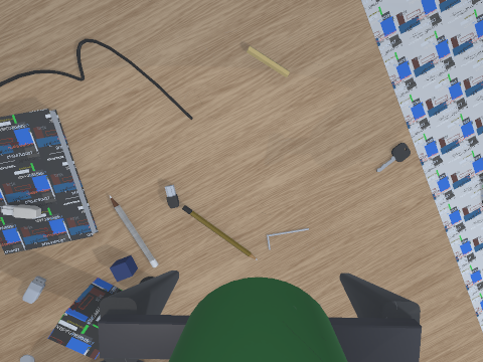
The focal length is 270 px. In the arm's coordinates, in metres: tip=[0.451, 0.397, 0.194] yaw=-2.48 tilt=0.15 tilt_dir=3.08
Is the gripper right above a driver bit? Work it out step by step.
Driver bit: at (268, 61)
Where the gripper would land: (241, 192)
Offset right in the image ≈ 0.036 m
Offset up in the image ≈ 0.181 m
Image right, in the arm's axes = (cos(yaw), sin(yaw)) = (cos(-2.48), sin(-2.48)) = (-0.789, -0.614)
Image up, in the arm's axes = (-sin(yaw), cos(yaw)) = (0.614, -0.789)
Move = offset right * image right + offset up * image up = 0.036 * (-0.789, -0.614) + 0.181 * (0.614, -0.789) = (0.083, -0.165) m
New position = tip + move = (0.451, 0.397) + (0.083, -0.165) = (0.534, 0.232) m
Distance to move = sqrt(0.083^2 + (-0.165)^2) = 0.185 m
Lined up (within 0.02 m)? 0.185 >= 0.02, so no
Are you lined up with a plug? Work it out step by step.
Plug: at (171, 196)
Where the gripper would land: (241, 192)
Offset right in the image ≈ -0.099 m
Offset up in the image ≈ -0.002 m
Image right, in the arm's axes = (cos(yaw), sin(yaw)) = (cos(-2.48), sin(-2.48)) = (-0.789, -0.614)
Image up, in the arm's axes = (-sin(yaw), cos(yaw)) = (0.614, -0.789)
Move = offset right * image right + offset up * image up = -0.099 * (-0.789, -0.614) + (-0.002) * (0.614, -0.789) = (0.077, 0.062) m
New position = tip + move = (0.451, 0.397) + (0.077, 0.062) = (0.528, 0.459) m
Distance to move = sqrt(0.077^2 + 0.062^2) = 0.099 m
Lined up (within 0.02 m)? 0.099 >= 0.02, so no
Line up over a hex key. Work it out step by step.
Hex key: at (283, 233)
Where the gripper would land: (241, 192)
Offset right in the image ≈ 0.065 m
Offset up in the image ≈ -0.066 m
Image right, in the arm's axes = (cos(yaw), sin(yaw)) = (cos(-2.48), sin(-2.48)) = (-0.789, -0.614)
Image up, in the arm's axes = (-sin(yaw), cos(yaw)) = (0.614, -0.789)
Move = offset right * image right + offset up * image up = 0.065 * (-0.789, -0.614) + (-0.066) * (0.614, -0.789) = (-0.092, 0.012) m
New position = tip + move = (0.451, 0.397) + (-0.092, 0.012) = (0.359, 0.409) m
Distance to move = sqrt((-0.092)^2 + 0.012^2) = 0.093 m
Lined up to begin with (within 0.02 m)? 0.093 >= 0.02, so no
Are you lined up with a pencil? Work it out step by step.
Pencil: at (217, 231)
Where the gripper would land: (241, 192)
Offset right in the image ≈ -0.035 m
Offset up in the image ≈ -0.059 m
Image right, in the arm's axes = (cos(yaw), sin(yaw)) = (cos(-2.48), sin(-2.48)) = (-0.789, -0.614)
Image up, in the arm's axes = (-sin(yaw), cos(yaw)) = (0.614, -0.789)
Move = offset right * image right + offset up * image up = -0.035 * (-0.789, -0.614) + (-0.059) * (0.614, -0.789) = (-0.009, 0.068) m
New position = tip + move = (0.451, 0.397) + (-0.009, 0.068) = (0.442, 0.465) m
Distance to move = sqrt((-0.009)^2 + 0.068^2) = 0.069 m
Lined up (within 0.02 m)? 0.069 >= 0.02, so no
